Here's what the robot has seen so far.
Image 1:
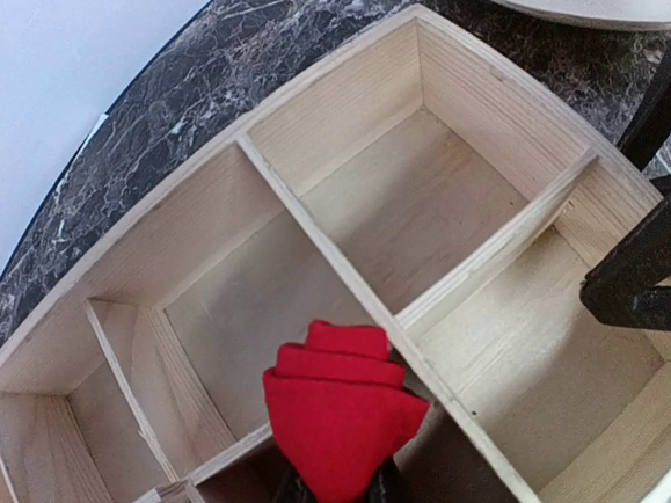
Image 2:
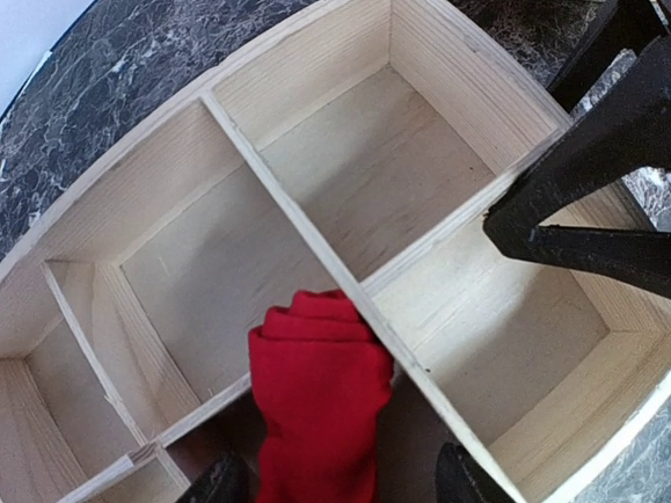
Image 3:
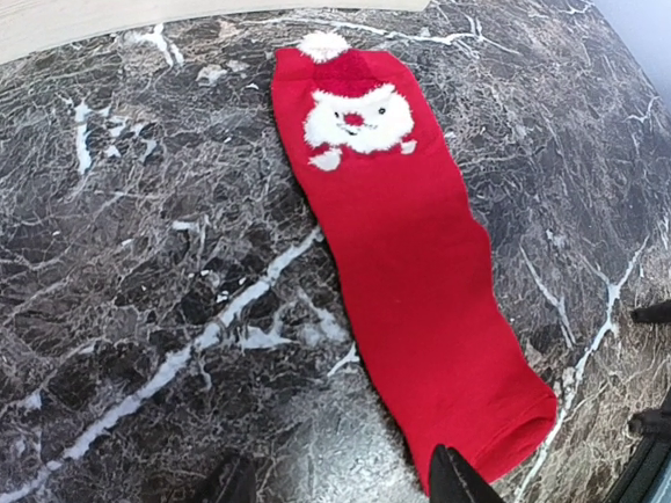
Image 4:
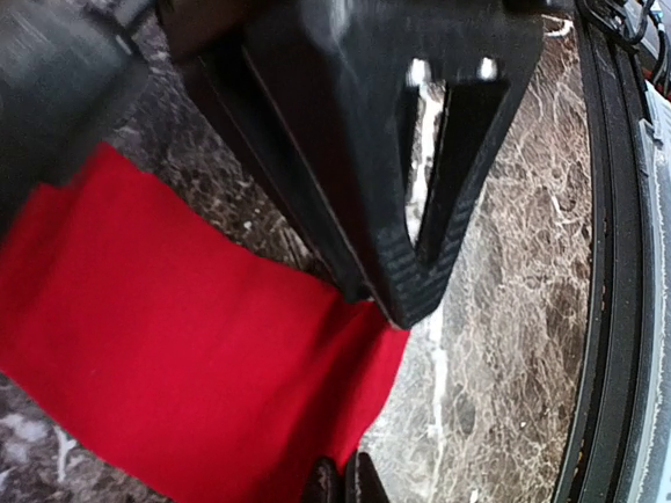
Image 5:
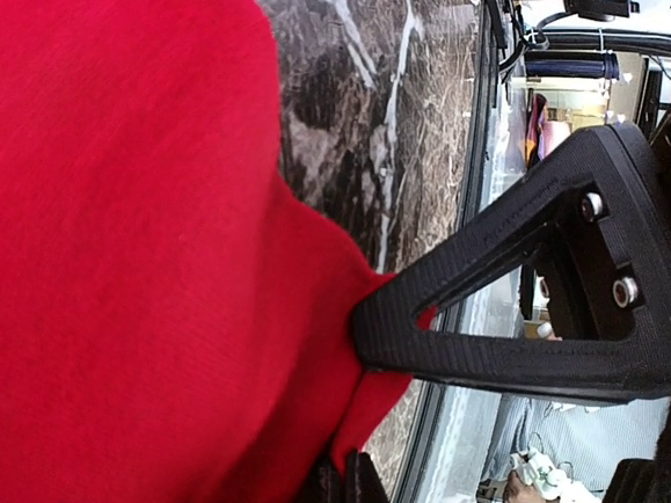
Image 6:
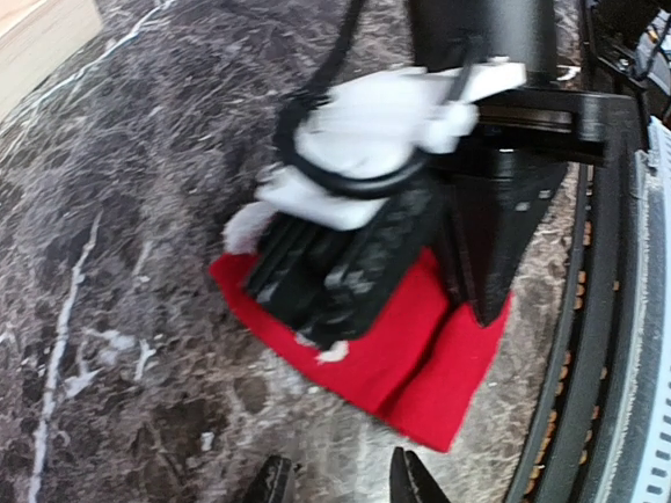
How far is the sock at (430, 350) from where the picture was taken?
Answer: 16.6 centimeters
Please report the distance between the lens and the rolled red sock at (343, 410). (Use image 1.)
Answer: 7.5 centimeters
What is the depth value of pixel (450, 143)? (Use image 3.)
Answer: 21.8 centimeters
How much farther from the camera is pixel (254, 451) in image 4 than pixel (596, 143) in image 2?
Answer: 3.7 centimeters
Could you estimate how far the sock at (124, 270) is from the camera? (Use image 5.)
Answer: 4.1 centimeters
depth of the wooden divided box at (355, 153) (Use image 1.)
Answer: 16.4 centimeters
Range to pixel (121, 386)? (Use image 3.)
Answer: 12.8 centimeters
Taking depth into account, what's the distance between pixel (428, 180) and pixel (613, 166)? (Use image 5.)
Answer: 8.2 centimeters
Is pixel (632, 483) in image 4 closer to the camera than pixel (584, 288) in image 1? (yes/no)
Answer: No
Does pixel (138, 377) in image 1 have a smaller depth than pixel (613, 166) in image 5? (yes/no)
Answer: No
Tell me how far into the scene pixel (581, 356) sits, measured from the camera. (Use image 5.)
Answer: 6.9 centimeters
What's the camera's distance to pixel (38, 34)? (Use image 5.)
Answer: 2.9 centimeters
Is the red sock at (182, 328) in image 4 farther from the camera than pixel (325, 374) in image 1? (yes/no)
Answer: Yes
